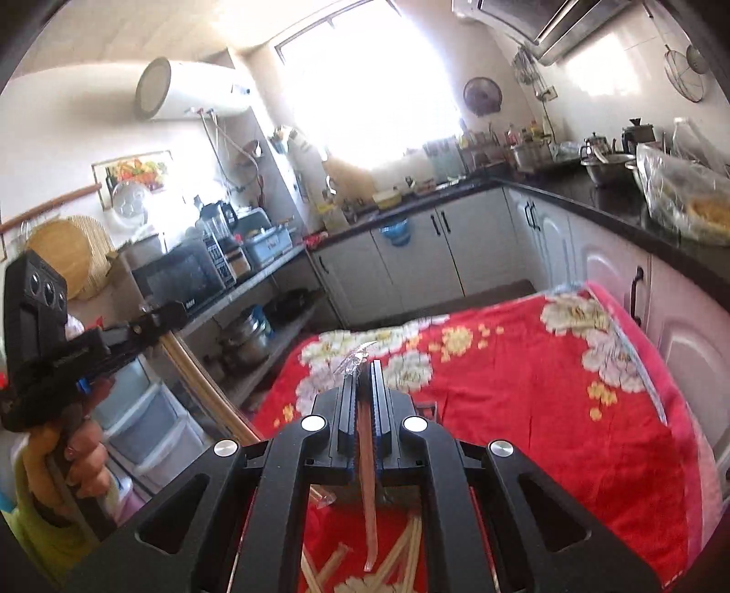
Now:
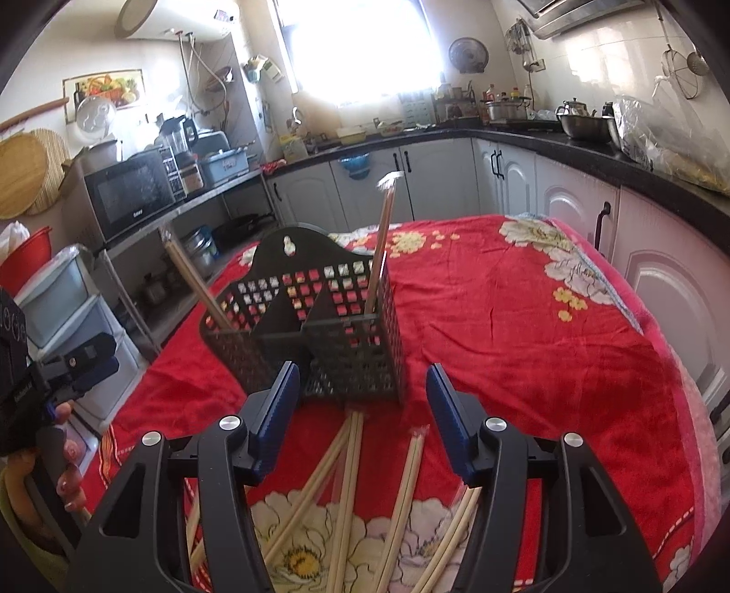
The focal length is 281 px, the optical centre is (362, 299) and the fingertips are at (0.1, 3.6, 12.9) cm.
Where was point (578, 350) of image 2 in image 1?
[602, 451]
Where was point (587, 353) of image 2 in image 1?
[609, 454]
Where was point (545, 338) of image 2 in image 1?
[575, 442]
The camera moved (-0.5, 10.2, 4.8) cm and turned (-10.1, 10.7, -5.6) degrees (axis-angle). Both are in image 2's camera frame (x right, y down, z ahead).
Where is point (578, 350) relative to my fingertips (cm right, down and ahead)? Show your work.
Same point in image 1: (602, 451)
Lens distortion: too large to triangulate
Depth by eye ≈ 21.2 cm
Right of the camera ≈ 21.2 cm
Down from the camera ≈ 4.9 cm
From the fingertips = (right, down, depth) − fingertips = (21.2, 4.9, 21.2) − (0.1, 3.6, 12.9) = (21.1, 1.3, 8.3) cm
Between the fingers? no
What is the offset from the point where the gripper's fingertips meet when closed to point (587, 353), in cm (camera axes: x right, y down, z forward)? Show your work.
Same point in image 1: (609, 454)
Lens distortion: too large to triangulate
Depth by eye ≈ 20.2 cm
Right of the camera ≈ 21.7 cm
Down from the camera ≈ 5.2 cm
From the fingertips = (right, down, depth) − fingertips = (21.7, 5.2, 20.2) − (0.1, 3.6, 12.9) = (21.6, 1.6, 7.3) cm
Between the fingers? no
